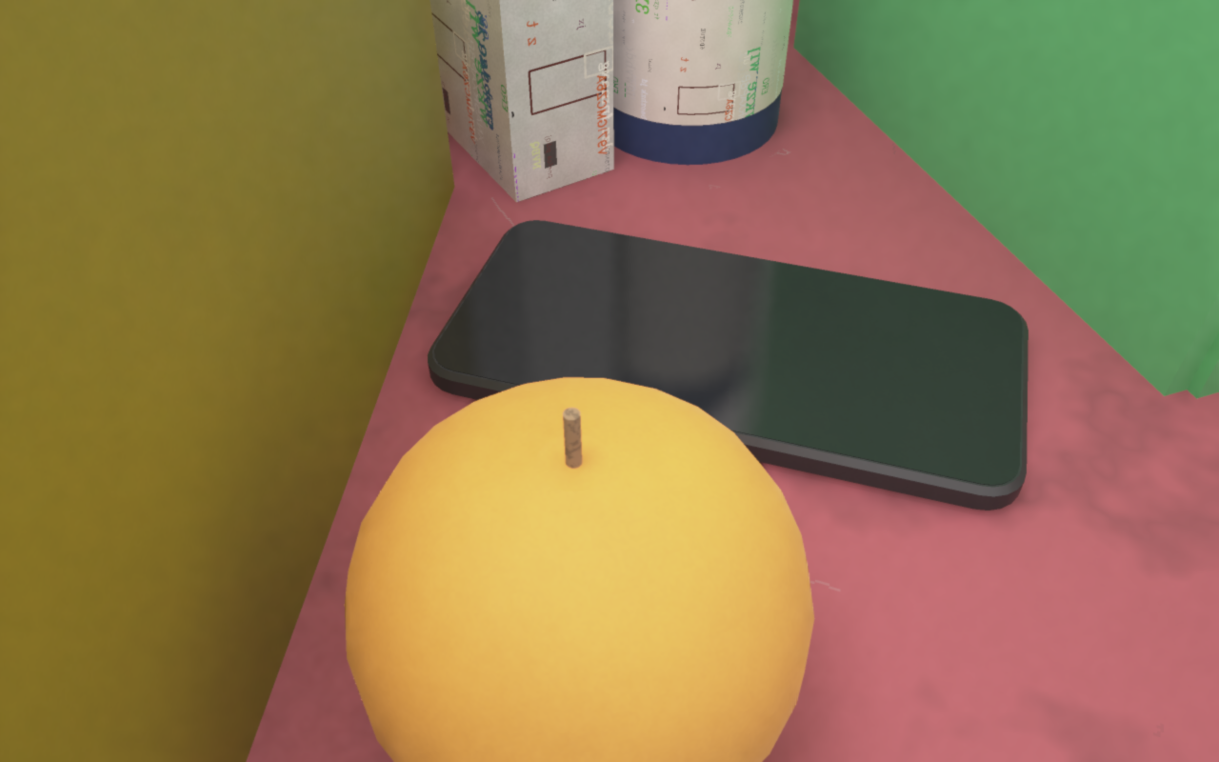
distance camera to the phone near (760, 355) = 25.8 centimetres
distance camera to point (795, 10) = 42.7 centimetres
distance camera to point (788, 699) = 15.3 centimetres
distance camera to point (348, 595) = 16.0 centimetres
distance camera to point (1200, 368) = 25.4 centimetres
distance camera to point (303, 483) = 21.1 centimetres
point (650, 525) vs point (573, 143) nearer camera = point (650, 525)
